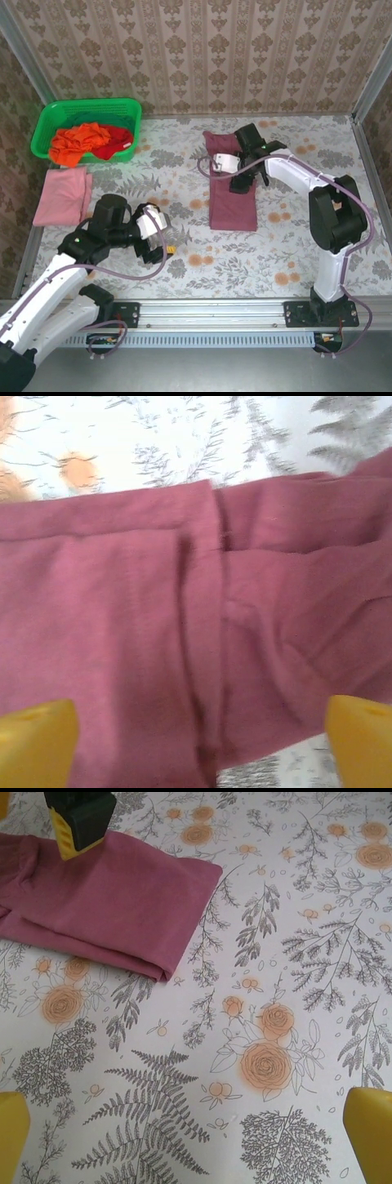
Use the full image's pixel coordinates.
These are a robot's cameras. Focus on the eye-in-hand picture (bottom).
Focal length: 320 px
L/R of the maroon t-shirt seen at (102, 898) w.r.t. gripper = left
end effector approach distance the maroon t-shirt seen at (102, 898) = 11.5 in
